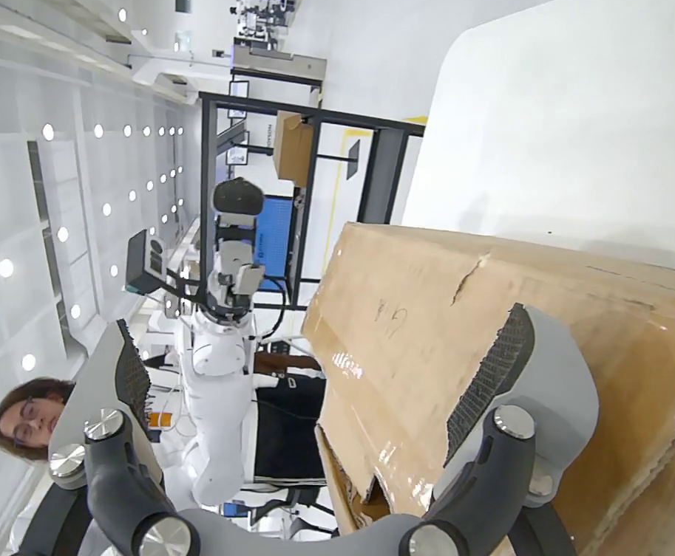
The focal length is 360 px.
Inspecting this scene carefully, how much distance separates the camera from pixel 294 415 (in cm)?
102.9

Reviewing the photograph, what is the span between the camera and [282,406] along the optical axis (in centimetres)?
104.0

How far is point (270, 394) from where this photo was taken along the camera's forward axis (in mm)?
1052

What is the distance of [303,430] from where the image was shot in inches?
40.05

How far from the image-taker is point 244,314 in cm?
45.2

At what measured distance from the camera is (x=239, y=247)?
15.72 inches

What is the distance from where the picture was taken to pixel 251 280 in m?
0.397
